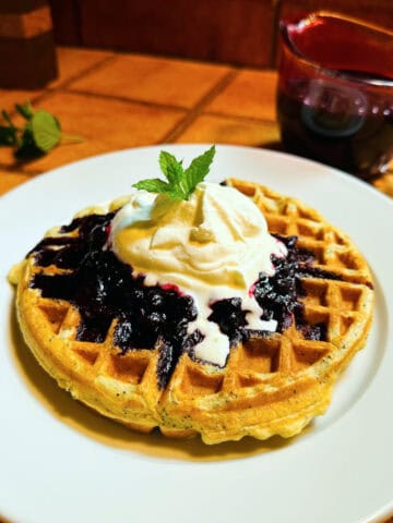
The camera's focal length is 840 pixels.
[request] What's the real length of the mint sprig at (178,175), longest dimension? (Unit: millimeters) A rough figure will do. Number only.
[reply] 42
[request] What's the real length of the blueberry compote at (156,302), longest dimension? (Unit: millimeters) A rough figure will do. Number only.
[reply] 150
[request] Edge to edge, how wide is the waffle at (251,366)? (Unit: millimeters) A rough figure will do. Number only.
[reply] 154
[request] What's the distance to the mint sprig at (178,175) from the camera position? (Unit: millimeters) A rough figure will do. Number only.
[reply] 437
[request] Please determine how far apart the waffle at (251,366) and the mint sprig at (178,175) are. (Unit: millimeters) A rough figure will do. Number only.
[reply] 106
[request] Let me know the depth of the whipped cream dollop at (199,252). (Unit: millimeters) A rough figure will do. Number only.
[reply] 417
